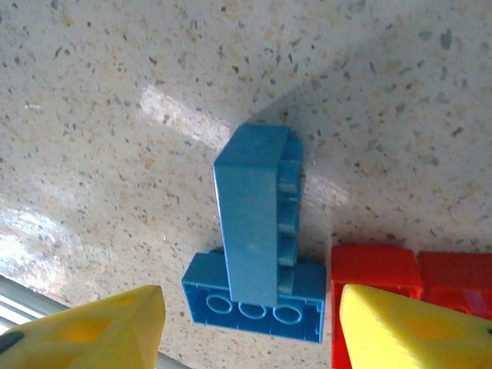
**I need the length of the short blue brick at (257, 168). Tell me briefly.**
Approximately 6.8 cm.

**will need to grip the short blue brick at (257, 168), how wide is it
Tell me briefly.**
Looks like 2.6 cm.

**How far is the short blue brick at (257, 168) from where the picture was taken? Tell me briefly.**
That's 8.7 cm.

